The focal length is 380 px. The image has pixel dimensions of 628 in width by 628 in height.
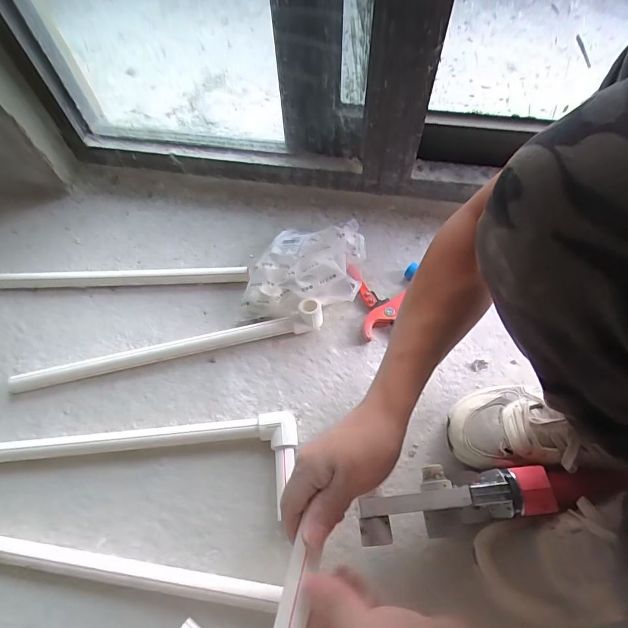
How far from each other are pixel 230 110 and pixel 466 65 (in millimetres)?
737

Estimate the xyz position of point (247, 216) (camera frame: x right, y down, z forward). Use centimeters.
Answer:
(-13.4, -19.6, 76.5)

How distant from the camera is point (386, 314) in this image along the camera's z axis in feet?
2.032

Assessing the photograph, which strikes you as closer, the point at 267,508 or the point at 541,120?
the point at 267,508

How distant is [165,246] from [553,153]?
68.5cm

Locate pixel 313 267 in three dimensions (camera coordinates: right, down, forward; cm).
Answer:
(0.0, -7.0, 57.8)

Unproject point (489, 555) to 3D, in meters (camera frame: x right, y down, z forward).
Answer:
(0.199, 0.273, 0.431)

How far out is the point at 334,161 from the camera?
27.71 inches

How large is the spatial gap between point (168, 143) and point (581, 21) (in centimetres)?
68.8

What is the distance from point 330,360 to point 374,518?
242mm

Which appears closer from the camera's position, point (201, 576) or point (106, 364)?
point (201, 576)

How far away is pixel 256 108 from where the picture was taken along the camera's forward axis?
106.4 cm

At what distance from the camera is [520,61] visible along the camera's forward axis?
1.842 ft

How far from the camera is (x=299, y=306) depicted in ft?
1.978

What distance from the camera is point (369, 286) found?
26.42 inches

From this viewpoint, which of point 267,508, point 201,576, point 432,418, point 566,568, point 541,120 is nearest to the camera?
point 566,568

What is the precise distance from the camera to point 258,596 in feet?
1.419

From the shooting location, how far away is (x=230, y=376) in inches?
23.23

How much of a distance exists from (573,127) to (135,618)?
1.998 ft

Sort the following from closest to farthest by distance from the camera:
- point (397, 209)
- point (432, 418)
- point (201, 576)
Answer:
point (201, 576)
point (432, 418)
point (397, 209)

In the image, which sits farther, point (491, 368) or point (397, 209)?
point (397, 209)

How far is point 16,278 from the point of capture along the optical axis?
0.666 metres

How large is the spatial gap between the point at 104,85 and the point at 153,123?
1.257ft
